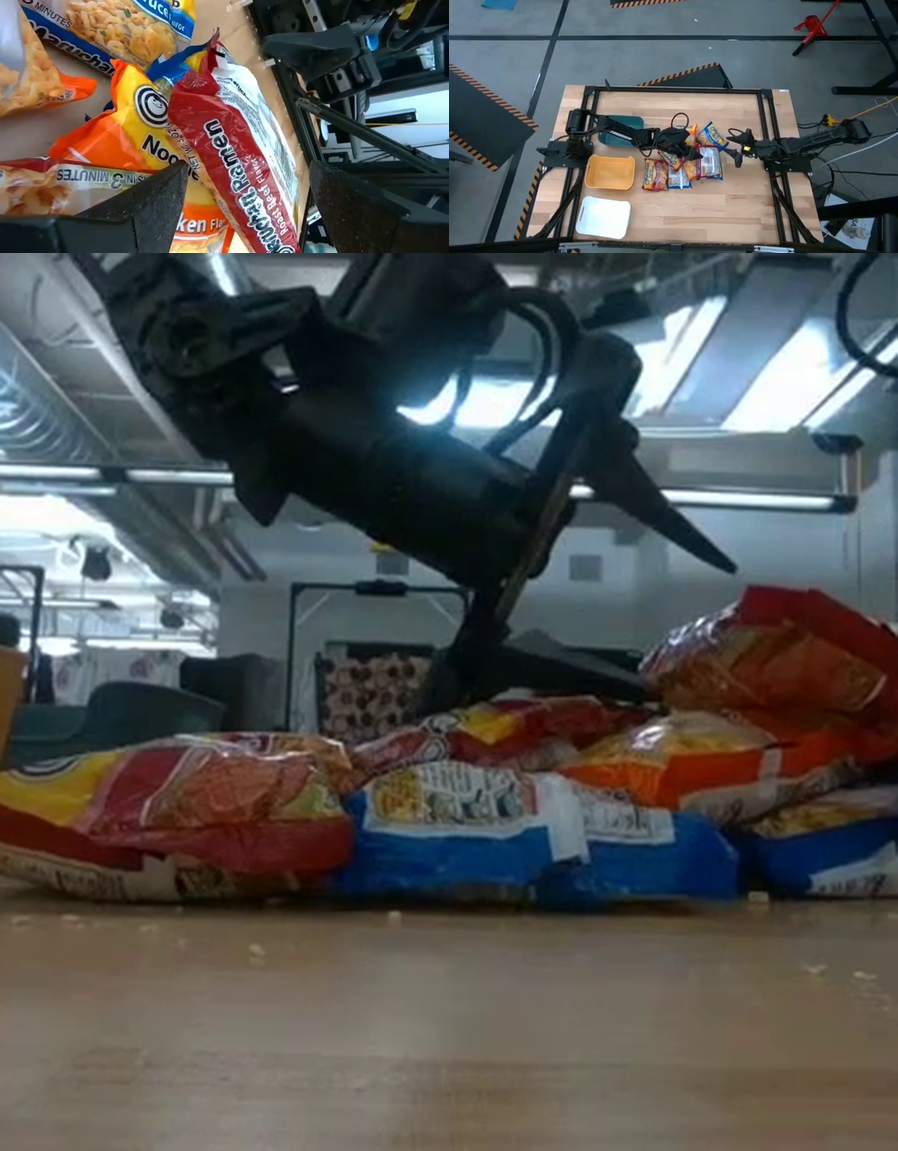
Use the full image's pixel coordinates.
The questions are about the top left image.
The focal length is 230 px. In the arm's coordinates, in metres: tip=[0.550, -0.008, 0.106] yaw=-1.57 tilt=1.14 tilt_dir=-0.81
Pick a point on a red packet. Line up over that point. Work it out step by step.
Red packet: at (241, 141)
Where the gripper would land: (237, 169)
Offset right in the image ≈ -0.002 m
Offset up in the image ≈ 0.013 m
Image right, in the arm's axes = (cos(yaw), sin(yaw)) = (cos(-1.57), sin(-1.57)) = (0.001, -1.000)
Image up, in the arm's axes = (-sin(yaw), cos(yaw)) = (1.000, 0.001)
Move = offset right * image right + offset up * image up = -0.002 * (0.001, -1.000) + 0.013 * (1.000, 0.001) = (0.013, 0.002) m
Goal = tip + move = (0.550, -0.008) + (0.013, 0.002) = (0.563, -0.006) m
Length of the move = sqrt(0.013^2 + 0.002^2) = 0.013 m
Lined up to begin with (within 0.02 m)? 0.013 < 0.02, so yes
